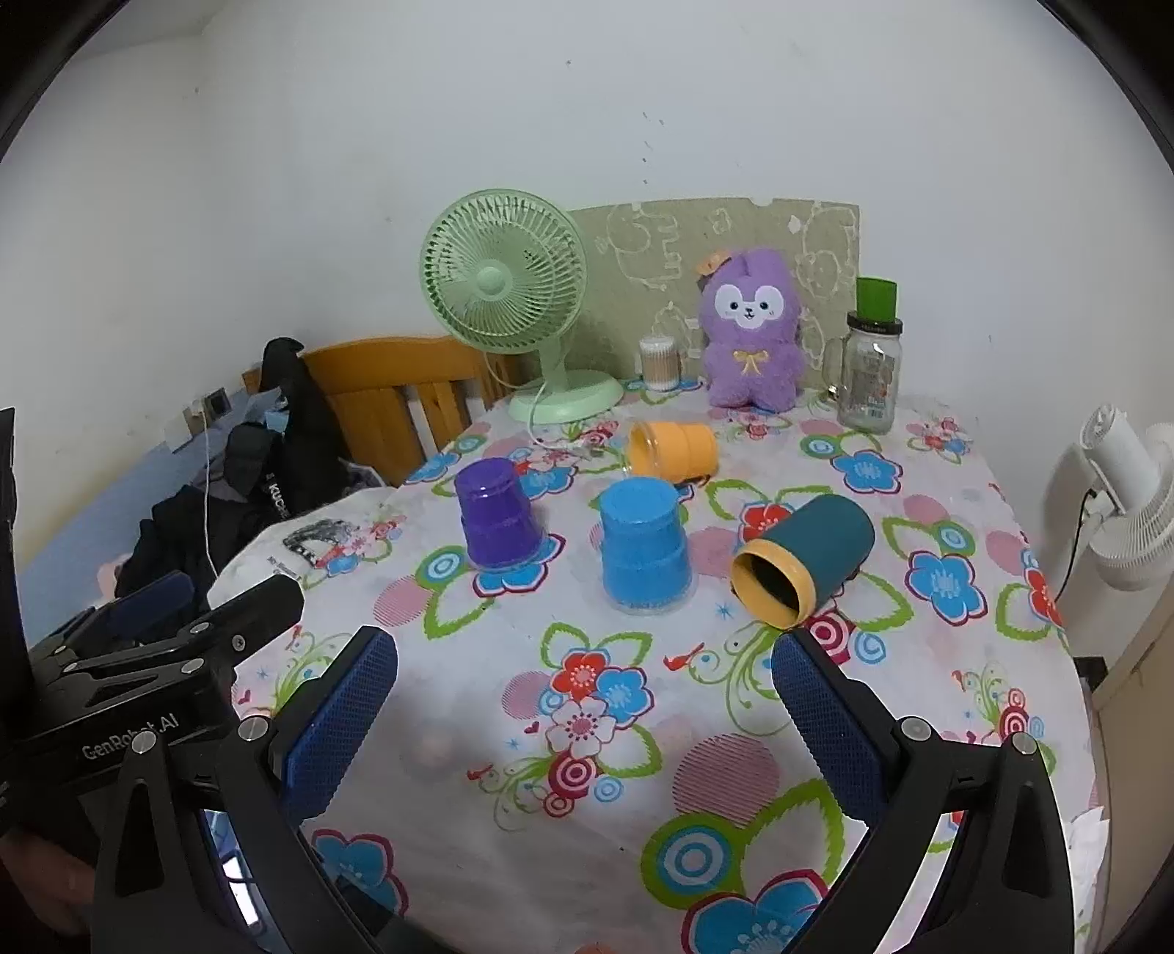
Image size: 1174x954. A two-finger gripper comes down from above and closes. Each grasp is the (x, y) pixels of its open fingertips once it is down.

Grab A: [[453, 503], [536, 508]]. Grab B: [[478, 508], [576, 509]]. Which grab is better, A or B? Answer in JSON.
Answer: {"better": "A", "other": "finger_hits_object"}

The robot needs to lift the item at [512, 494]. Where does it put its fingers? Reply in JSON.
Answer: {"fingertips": [[451, 522], [538, 494]]}

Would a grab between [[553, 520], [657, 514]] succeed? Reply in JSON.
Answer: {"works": false, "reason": "finger_hits_object"}

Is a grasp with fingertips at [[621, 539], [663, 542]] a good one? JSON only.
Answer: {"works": false, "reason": "too_narrow"}

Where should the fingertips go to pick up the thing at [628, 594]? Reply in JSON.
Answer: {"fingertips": [[589, 542], [699, 531]]}

